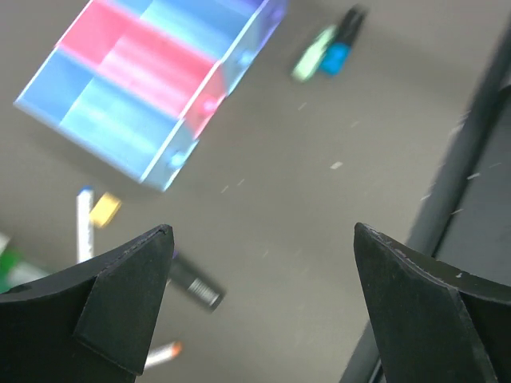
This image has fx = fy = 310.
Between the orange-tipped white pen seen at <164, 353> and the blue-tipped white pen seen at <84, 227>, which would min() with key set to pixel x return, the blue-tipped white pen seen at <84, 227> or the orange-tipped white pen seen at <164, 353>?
The blue-tipped white pen

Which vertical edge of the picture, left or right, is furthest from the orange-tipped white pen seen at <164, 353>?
Right

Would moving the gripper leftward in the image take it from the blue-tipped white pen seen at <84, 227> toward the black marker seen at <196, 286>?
No

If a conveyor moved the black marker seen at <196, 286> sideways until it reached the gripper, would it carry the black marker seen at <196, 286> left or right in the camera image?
Right

